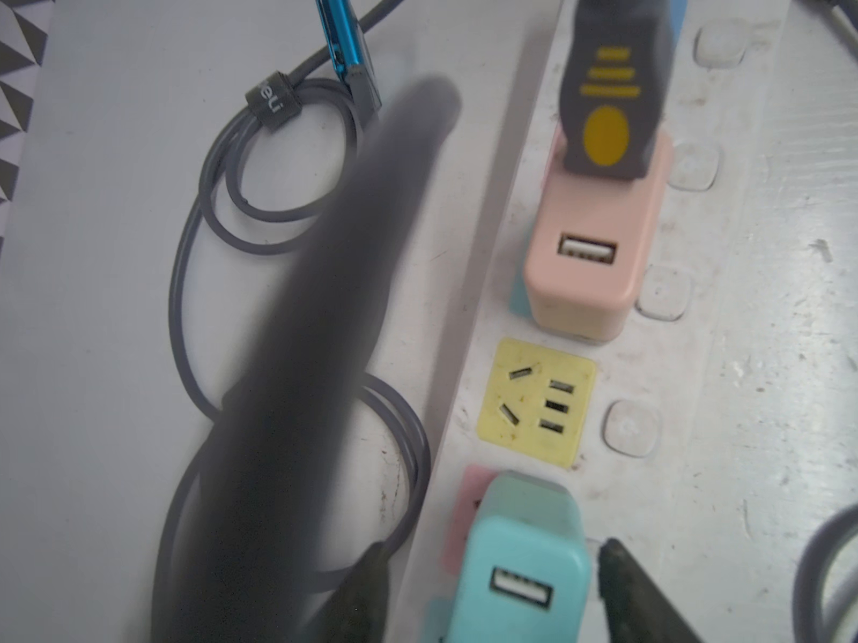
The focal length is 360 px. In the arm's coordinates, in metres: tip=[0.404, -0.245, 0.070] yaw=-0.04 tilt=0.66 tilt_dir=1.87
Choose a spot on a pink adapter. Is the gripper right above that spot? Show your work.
Pink adapter: at (594, 229)
Going straight down, the gripper lands at: (479, 550)
Gap right in the image ≈ 0.033 m
Gap up in the image ≈ 0.076 m
Image right, in the arm's axes = (cos(yaw), sin(yaw)) = (cos(-0.04), sin(-0.04)) = (0.999, -0.040)
Image up, in the arm's axes = (-sin(yaw), cos(yaw)) = (0.040, 0.999)
Move = gap right × image right + gap up × image up = 0.033 × (0.999, -0.040) + 0.076 × (0.040, 0.999) = (0.036, 0.075) m
Goal = tip + move = (0.404, -0.245) + (0.036, 0.075) = (0.440, -0.170) m
Length of the move = √(0.036² + 0.075²) = 0.083 m
Lined up (within 0.02 m)? 0.083 ≥ 0.02, so no
